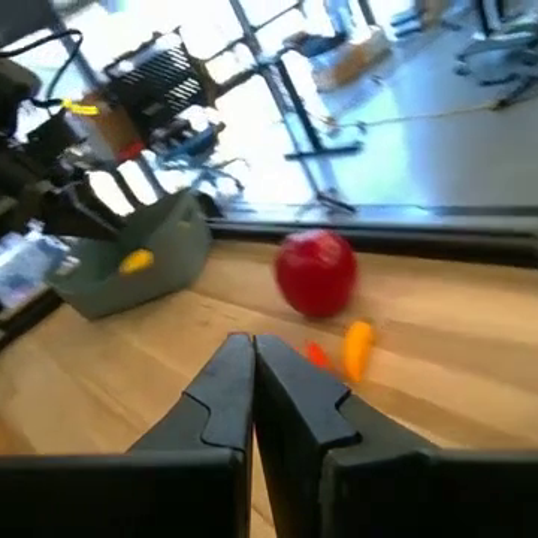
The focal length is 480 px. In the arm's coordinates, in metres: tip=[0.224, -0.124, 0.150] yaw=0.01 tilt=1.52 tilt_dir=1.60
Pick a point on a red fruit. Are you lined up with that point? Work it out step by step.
Red fruit: pixel (314, 266)
Spot straight below the gripper: below the picture
Gap right in the picture ≈ 0.019 m
Gap up in the picture ≈ 0.241 m
Picture right, in the arm's axes = (cos(yaw), sin(yaw)) = (cos(0.01), sin(0.01)) = (1.000, 0.010)
Picture up, in the arm's axes = (-sin(yaw), cos(yaw)) = (-0.010, 1.000)
Move = gap right × picture right + gap up × picture up = 0.019 × (1.000, 0.010) + 0.241 × (-0.010, 1.000) = (0.017, 0.241) m
Goal = tip + move = (0.224, -0.124) + (0.017, 0.241) = (0.241, 0.117) m
Distance to move = √(0.017² + 0.241²) = 0.242 m
Lined up (within 0.02 m)? 0.242 ≥ 0.02, so no
